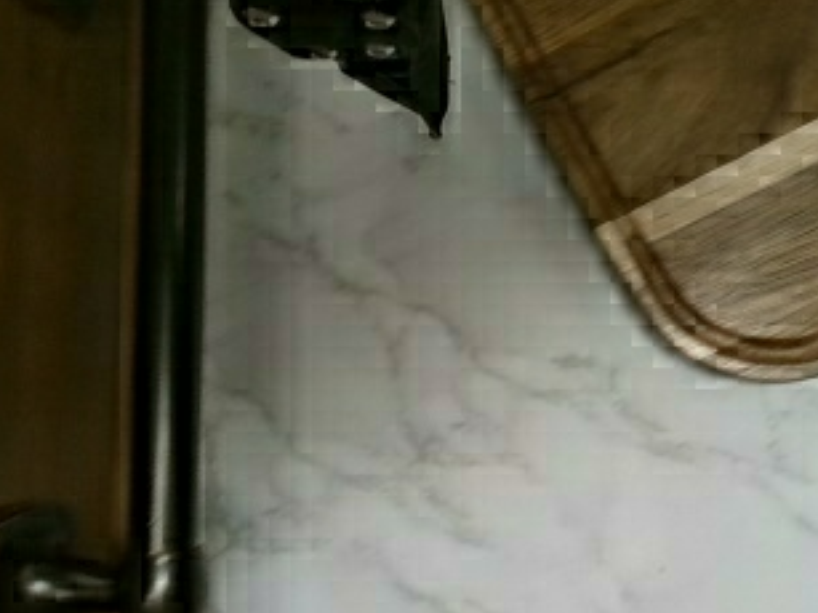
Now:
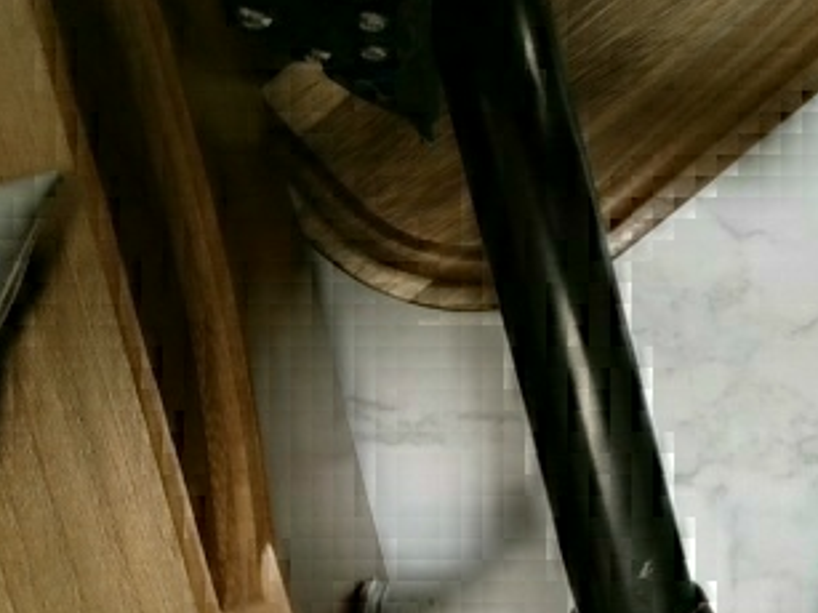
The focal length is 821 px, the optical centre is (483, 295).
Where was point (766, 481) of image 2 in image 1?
out of view
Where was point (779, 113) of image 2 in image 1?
out of view
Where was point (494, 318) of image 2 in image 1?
[747, 388]
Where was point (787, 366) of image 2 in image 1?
out of view
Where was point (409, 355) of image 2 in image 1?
[683, 398]
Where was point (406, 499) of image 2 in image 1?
[659, 495]
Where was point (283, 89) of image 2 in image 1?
[652, 211]
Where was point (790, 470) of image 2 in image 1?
out of view
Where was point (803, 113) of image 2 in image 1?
out of view
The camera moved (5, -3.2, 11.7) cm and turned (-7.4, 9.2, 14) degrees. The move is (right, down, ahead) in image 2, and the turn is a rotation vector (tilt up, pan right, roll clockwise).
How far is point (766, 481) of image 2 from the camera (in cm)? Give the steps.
Same point in image 1: out of view, so can't triangulate
Depth ≈ 23.0 cm
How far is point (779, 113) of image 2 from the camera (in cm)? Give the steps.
Same point in image 1: out of view, so can't triangulate
Depth ≈ 21.5 cm
